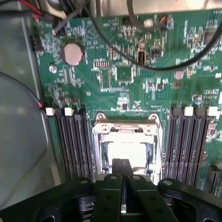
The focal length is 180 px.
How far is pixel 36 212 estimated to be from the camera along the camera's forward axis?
2.96 inches

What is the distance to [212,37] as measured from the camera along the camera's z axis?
0.157 metres

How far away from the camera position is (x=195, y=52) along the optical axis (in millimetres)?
163

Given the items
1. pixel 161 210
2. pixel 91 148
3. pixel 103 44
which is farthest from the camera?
pixel 91 148

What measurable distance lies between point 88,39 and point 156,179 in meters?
0.177

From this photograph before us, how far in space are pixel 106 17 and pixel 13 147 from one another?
0.464 ft

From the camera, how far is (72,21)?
0.168 m

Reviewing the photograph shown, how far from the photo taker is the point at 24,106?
6.77 inches

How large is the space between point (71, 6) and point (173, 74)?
0.376ft

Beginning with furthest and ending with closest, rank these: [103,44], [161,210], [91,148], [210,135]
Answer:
[91,148] > [210,135] > [103,44] > [161,210]

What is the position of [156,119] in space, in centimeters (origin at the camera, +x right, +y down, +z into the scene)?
(4.7, 0.9, 19.2)

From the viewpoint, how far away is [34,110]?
19.0cm

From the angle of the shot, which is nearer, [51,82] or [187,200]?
[187,200]

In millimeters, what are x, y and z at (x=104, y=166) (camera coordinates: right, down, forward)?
(-8, 69, 224)

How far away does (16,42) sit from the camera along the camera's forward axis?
0.159 m

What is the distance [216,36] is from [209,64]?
0.090 feet

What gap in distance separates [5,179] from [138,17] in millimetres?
178

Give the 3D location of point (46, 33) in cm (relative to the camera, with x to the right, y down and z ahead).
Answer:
(-6.3, -7.6, 17.5)

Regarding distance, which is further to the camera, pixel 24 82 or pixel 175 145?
pixel 175 145

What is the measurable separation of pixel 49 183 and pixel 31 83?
5.09 inches

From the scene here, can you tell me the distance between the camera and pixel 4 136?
14.6 cm

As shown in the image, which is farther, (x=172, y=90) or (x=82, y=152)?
(x=82, y=152)

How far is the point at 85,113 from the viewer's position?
0.202 meters
